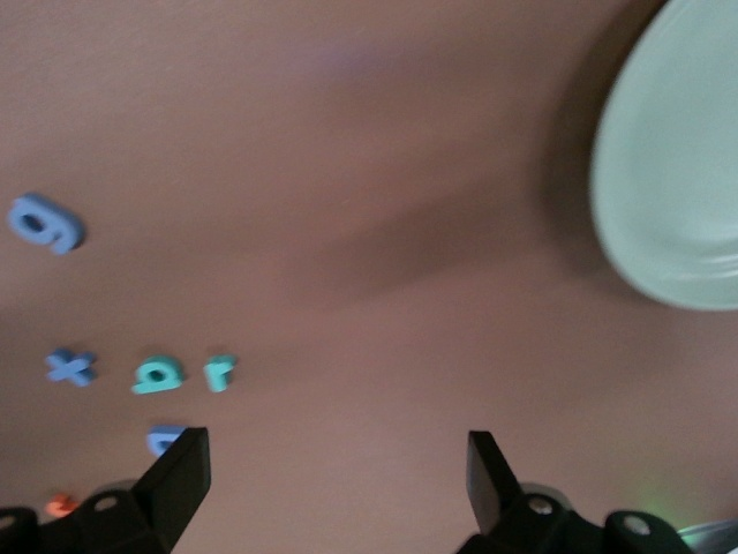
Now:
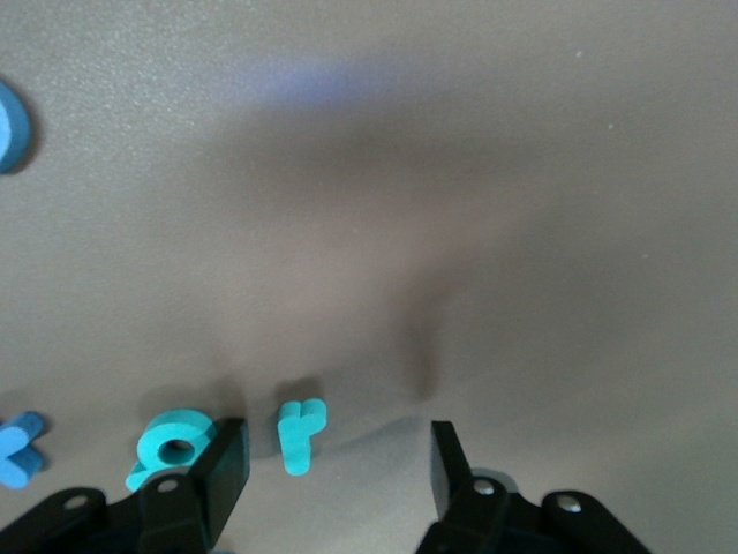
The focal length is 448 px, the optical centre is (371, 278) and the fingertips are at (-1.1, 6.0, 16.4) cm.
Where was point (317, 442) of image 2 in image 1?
[229, 375]
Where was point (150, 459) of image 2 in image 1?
[143, 378]
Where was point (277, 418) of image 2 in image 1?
[204, 364]
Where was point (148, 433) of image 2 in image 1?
[143, 365]
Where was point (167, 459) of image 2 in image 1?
[152, 378]
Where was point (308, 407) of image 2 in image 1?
[221, 359]
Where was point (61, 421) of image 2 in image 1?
[102, 357]
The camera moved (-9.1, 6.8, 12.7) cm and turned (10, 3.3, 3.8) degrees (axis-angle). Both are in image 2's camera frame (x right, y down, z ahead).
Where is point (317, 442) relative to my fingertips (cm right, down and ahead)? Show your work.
Same point in image 1: (229, 375)
Lens distortion: small
Corrected for the turn = (229, 375) rotated by (-10, -3.3, -3.8) degrees = (201, 475)
Disparity in x = 201 - 317 = -116 px
Pixels from centre = 201 - 371 = -170 px
Depth = (focal length * move right - pixels from centre * move ahead) / disparity = (448 * (-9.1) - (-170) * 12.7) / (-116) = (-4076.8 - (-2159)) / (-116) = -1917.8 / (-116) = 16.5 cm
Right of the camera = (x - centre x) * depth / focal length = (317 - 371) * 16.5 / 448 = -2.0 cm
Down from the camera = (y - centre y) * depth / focal length = (442 - 278) * 16.5 / 448 = 6.0 cm
From the fingertips = (right, down, depth) - fingertips = (-2.0, 6.0, 16.5) - (-1.1, 6.0, 16.4) = (-0.9, 0.0, 0.1) cm
Is that point where the fingertips would close? yes
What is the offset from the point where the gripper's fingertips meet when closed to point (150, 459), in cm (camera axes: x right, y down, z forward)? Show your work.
Same point in image 1: (143, 378)
Lens distortion: too large to triangulate
Depth by eye ≈ 14.7 cm
Right of the camera ≈ -7.4 cm
Down from the camera ≈ 6.0 cm
From the fingertips = (right, down, depth) - fingertips = (-7.4, 6.0, 14.7) - (-1.1, 6.0, 16.4) = (-6.3, 0.0, -1.7) cm
Is that point where the fingertips would close? no
